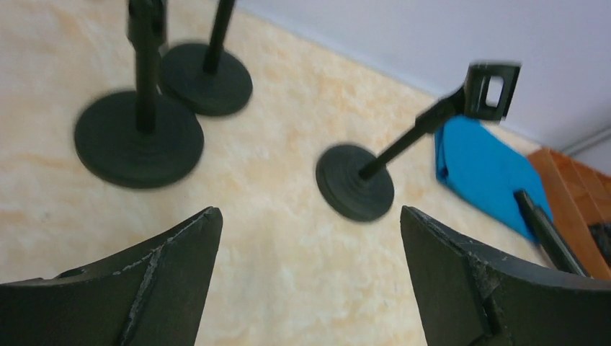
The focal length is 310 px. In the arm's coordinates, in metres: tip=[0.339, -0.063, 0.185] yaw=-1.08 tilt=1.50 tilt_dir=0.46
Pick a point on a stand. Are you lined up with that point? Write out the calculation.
Stand: at (138, 135)
Where the gripper would land if it went straight down: (225, 296)
Gap right in the image: about -0.109 m
Gap up in the image: about 0.127 m
Image right, in the arm's axes = (cos(yaw), sin(yaw)) = (cos(-1.08), sin(-1.08)) = (0.471, -0.882)
Image up, in the arm's axes = (-sin(yaw), cos(yaw)) = (0.882, 0.471)
Move = gap right * image right + gap up * image up = -0.109 * (0.471, -0.882) + 0.127 * (0.882, 0.471) = (0.061, 0.156) m
Goal = tip + move = (0.339, -0.063) + (0.061, 0.156) = (0.400, 0.093) m
Distance to move = sqrt(0.061^2 + 0.156^2) = 0.168 m
Lined up (within 0.02 m)? 0.168 >= 0.02, so no
